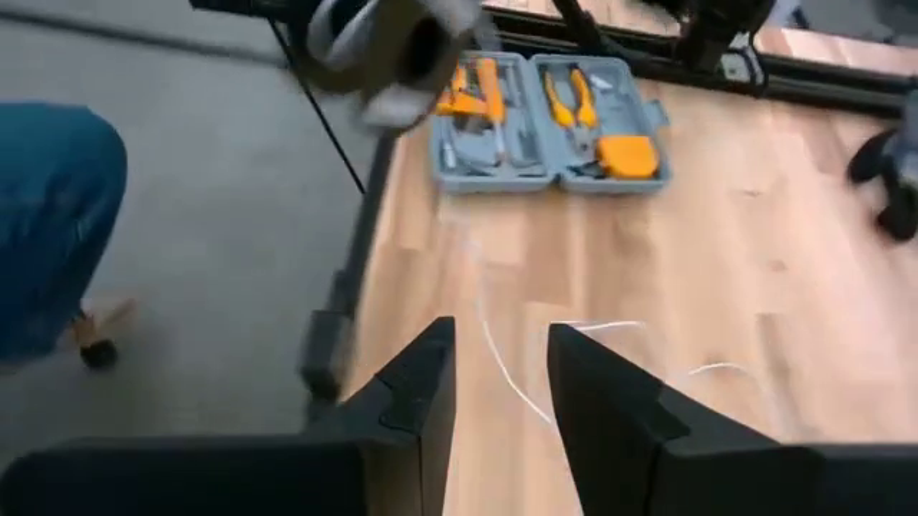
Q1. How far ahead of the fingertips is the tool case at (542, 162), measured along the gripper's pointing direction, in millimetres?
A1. 374 mm

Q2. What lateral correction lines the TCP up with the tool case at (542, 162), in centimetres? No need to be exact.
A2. 7 cm right

